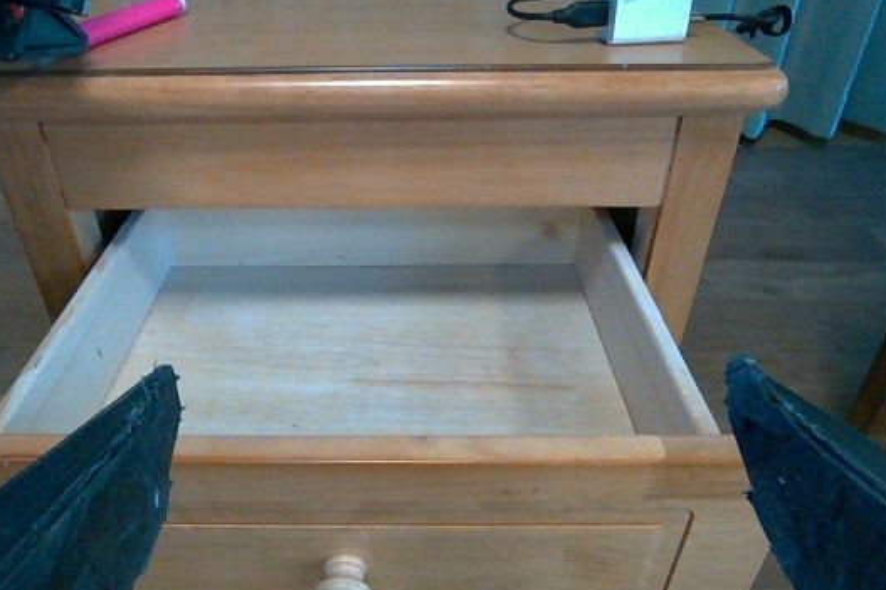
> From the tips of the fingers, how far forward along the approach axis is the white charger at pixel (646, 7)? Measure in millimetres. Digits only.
328
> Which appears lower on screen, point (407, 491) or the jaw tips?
point (407, 491)
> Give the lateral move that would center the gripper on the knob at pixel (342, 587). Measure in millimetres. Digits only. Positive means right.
-28
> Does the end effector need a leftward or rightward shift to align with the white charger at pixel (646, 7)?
right
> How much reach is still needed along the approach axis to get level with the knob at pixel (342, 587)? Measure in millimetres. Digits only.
92
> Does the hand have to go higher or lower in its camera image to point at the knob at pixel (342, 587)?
down
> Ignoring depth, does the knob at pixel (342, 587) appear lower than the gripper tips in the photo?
yes
